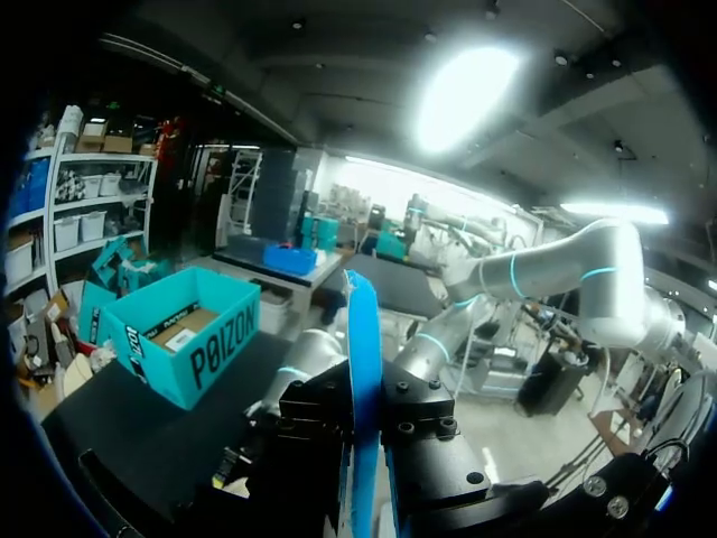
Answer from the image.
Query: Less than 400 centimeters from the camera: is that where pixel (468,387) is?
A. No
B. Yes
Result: B. Yes
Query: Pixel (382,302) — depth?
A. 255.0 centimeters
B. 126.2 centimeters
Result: B. 126.2 centimeters
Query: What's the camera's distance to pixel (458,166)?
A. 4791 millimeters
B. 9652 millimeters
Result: A. 4791 millimeters
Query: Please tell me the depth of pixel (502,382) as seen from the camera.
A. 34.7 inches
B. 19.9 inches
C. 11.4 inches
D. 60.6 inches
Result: D. 60.6 inches
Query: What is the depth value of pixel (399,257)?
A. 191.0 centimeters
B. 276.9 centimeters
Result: B. 276.9 centimeters
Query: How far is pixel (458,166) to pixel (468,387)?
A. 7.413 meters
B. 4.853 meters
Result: B. 4.853 meters
